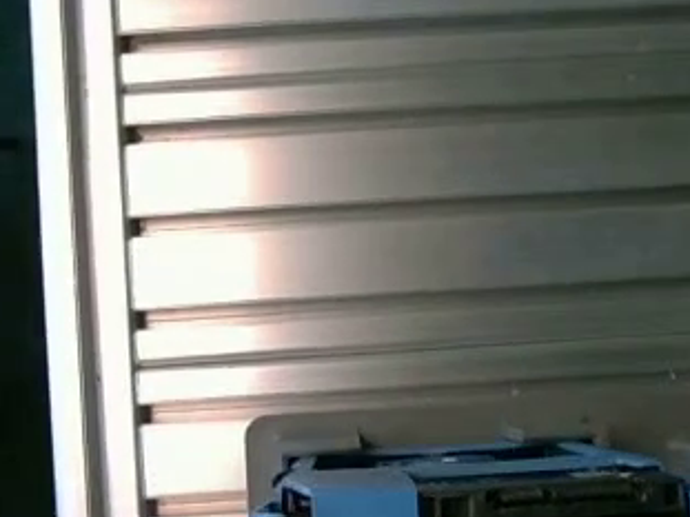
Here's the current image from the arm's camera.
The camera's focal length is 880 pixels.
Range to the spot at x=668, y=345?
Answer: Depth: 37.2 centimetres.
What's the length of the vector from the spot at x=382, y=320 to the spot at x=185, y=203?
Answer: roughly 9.8 centimetres
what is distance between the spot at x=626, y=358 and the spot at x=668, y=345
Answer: Somewhere around 1.9 centimetres.
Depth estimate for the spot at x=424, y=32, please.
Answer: The camera is 38.8 centimetres from the spot at x=424, y=32.
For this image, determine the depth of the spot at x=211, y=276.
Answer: Roughly 37.6 centimetres.
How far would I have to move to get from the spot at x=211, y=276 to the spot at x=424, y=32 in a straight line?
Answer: approx 13.9 centimetres
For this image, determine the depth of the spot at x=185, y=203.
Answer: It's 37.9 centimetres away.
